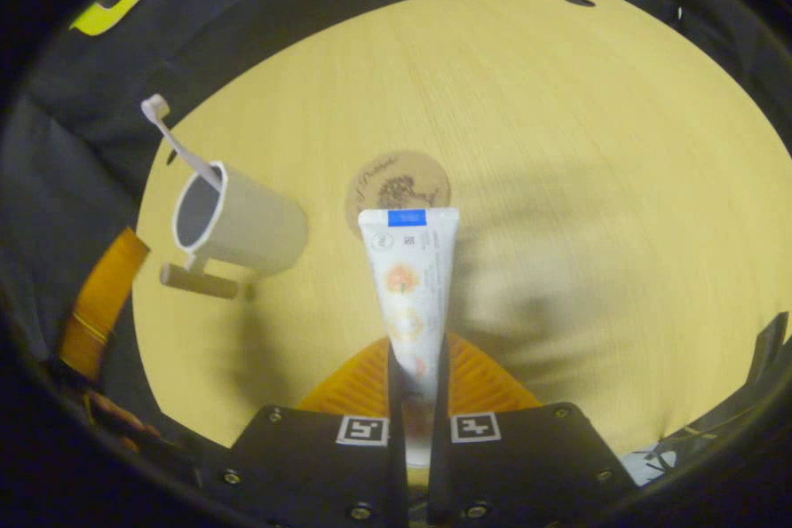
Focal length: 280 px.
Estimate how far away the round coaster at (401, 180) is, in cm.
24.5
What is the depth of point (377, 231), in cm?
10.4
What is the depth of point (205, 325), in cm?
26.1
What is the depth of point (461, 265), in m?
0.200
